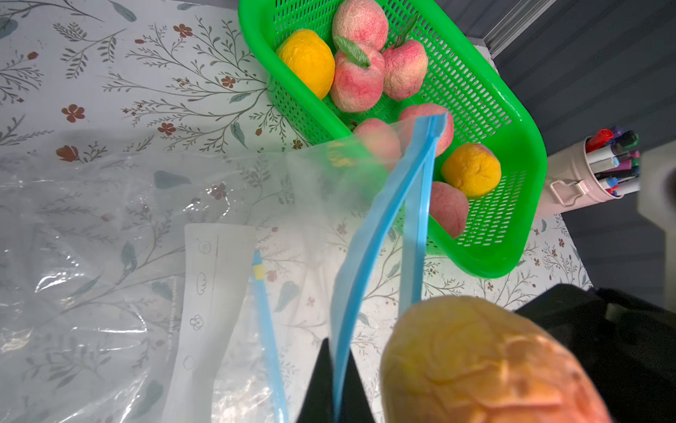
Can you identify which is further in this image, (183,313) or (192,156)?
(192,156)

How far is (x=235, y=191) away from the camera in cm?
26.4

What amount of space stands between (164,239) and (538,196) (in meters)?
0.419

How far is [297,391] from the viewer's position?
23.6cm

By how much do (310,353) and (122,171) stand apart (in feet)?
0.805

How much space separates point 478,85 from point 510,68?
342mm

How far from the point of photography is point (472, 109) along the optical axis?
0.371 meters

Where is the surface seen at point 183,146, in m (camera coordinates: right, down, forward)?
(-0.162, -0.064, 0.257)

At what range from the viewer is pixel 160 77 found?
26.6 centimetres

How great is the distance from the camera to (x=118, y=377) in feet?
0.633

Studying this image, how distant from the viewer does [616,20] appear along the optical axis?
42.8 centimetres

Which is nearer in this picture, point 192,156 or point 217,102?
point 192,156

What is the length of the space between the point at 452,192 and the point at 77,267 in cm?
36.6

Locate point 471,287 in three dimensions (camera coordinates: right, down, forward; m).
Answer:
(0.192, 0.102, 0.353)

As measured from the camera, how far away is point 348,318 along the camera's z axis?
0.262 ft

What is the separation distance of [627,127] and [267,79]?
615mm

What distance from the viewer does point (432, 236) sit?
23.3cm

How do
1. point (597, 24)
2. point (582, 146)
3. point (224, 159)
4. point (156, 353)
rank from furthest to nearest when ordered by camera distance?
point (597, 24) → point (582, 146) → point (224, 159) → point (156, 353)

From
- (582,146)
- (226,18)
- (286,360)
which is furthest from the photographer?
(582,146)

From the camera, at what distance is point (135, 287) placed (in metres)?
0.212

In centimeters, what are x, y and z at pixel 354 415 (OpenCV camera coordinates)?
(0.4, 4.8, 6.1)

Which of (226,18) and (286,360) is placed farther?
(226,18)

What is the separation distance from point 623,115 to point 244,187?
25.53 inches
